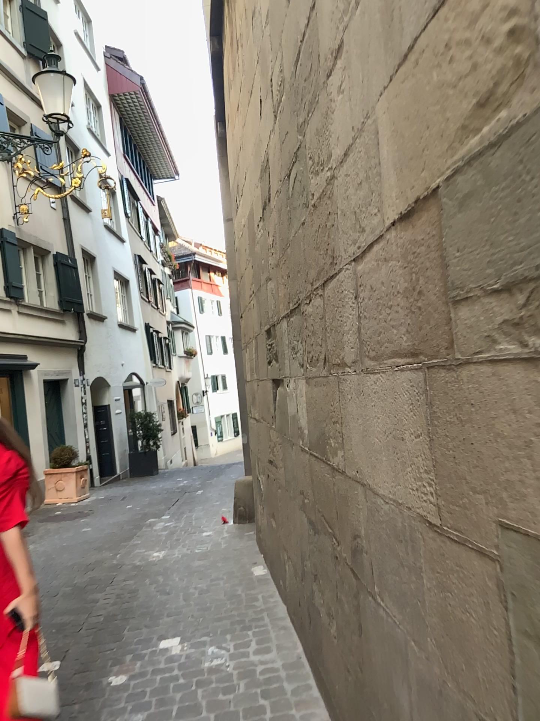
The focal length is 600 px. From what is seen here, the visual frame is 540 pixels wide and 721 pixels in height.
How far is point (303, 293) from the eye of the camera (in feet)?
7.53

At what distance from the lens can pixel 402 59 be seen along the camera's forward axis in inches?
44.8

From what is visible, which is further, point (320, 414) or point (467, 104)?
point (320, 414)

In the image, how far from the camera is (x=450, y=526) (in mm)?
1064

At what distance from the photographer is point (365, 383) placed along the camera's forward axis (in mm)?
1519

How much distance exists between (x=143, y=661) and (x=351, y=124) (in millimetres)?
2771

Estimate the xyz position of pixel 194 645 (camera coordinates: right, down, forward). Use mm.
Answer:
(-390, 1525, 3139)

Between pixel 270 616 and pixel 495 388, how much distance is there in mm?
2923

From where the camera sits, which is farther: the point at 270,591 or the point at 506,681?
the point at 270,591

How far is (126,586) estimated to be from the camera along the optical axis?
4336 millimetres

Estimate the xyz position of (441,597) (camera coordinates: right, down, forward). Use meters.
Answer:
(0.32, 0.45, 1.11)

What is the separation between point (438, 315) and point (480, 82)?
1.22ft

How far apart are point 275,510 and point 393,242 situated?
2686 millimetres

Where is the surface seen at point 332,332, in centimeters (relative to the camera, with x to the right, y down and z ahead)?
(19, -6, 185)

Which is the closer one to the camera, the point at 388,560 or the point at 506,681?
the point at 506,681

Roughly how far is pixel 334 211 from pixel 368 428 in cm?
64

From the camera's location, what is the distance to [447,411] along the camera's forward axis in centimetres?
104

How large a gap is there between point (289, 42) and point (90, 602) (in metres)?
3.63

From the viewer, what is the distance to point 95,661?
3156mm

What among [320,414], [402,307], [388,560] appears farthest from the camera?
[320,414]

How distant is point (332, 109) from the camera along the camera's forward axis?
66.1 inches

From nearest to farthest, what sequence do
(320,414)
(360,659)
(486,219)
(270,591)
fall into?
(486,219), (360,659), (320,414), (270,591)

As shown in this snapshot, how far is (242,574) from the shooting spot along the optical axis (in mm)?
4262
